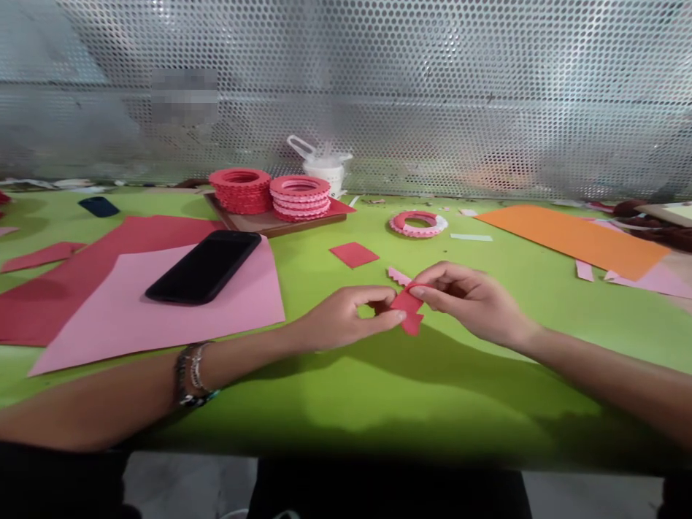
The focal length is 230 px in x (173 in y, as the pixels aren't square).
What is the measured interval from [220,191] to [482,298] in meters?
0.503

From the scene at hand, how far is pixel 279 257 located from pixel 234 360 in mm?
231

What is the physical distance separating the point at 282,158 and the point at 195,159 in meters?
0.324

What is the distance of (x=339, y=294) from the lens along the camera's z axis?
0.676 feet

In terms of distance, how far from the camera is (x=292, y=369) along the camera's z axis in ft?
0.714

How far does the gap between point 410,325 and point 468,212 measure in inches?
18.97

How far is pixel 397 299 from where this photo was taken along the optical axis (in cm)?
20.2

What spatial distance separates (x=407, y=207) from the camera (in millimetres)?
574

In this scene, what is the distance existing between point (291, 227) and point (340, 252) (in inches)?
5.14

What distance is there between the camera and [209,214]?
515 millimetres

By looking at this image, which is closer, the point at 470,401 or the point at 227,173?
the point at 470,401

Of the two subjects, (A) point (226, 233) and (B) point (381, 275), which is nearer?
(B) point (381, 275)

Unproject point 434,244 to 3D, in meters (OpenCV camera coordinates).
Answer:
(0.166, -0.036, 0.414)

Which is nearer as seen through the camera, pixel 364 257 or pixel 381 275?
pixel 381 275

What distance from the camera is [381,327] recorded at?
0.625 feet

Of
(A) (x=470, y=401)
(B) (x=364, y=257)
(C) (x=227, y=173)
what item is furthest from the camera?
(C) (x=227, y=173)

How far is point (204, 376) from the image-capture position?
190 mm

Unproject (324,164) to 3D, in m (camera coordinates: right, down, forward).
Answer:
(-0.047, -0.286, 0.532)

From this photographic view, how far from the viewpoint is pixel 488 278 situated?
182 mm

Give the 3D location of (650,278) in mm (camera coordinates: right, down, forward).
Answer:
(486, 41, 317)

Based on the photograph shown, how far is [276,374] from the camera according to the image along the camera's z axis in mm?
217

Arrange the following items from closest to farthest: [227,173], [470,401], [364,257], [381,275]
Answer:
[470,401] < [381,275] < [364,257] < [227,173]

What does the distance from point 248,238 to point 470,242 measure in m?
0.395
